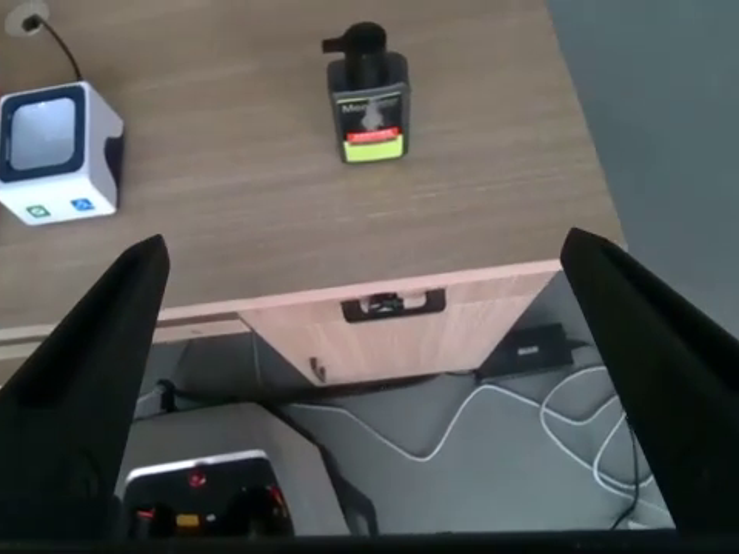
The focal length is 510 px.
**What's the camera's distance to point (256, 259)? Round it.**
17in

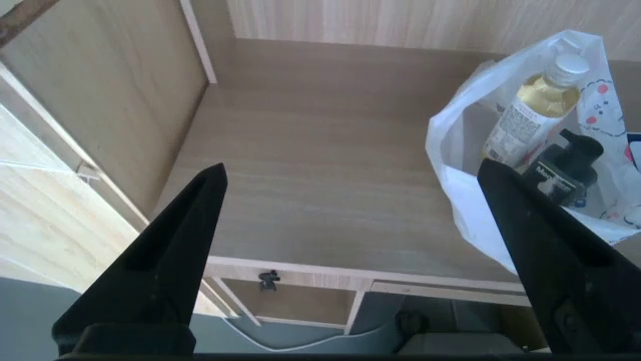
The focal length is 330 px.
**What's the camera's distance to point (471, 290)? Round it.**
19in

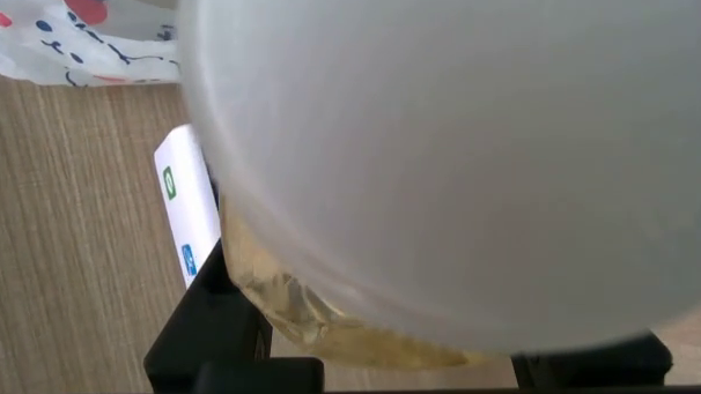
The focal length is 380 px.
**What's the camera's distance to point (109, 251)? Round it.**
8in

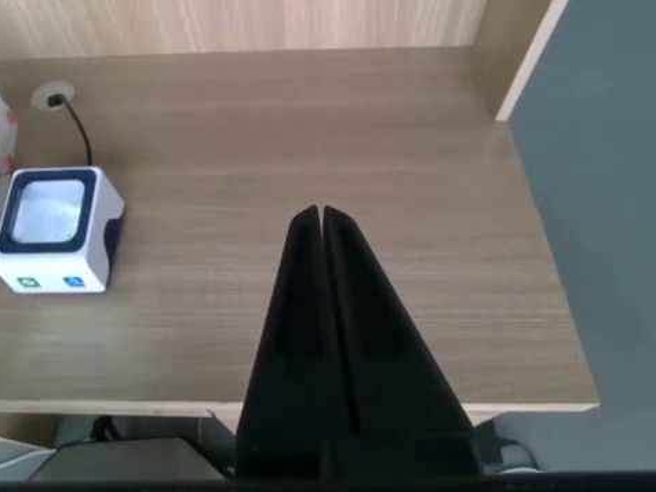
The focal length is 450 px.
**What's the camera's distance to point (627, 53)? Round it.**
71in

